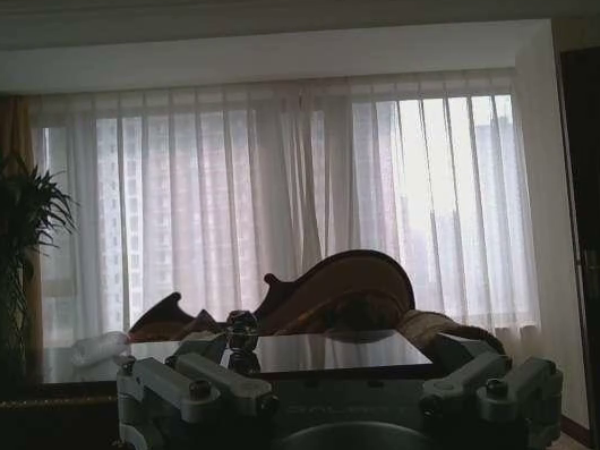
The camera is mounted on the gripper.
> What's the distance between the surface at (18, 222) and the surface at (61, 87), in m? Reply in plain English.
approx 1.08m
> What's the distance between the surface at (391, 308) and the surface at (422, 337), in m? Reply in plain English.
approx 0.48m
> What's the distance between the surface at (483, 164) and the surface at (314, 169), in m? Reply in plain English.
approx 1.20m
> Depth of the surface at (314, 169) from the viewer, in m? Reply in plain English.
Its depth is about 3.15m.
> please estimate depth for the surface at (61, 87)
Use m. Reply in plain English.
Close to 2.98m.
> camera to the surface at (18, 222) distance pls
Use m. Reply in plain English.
Looks like 2.39m.
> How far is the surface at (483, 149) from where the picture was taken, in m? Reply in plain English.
Approximately 3.11m.
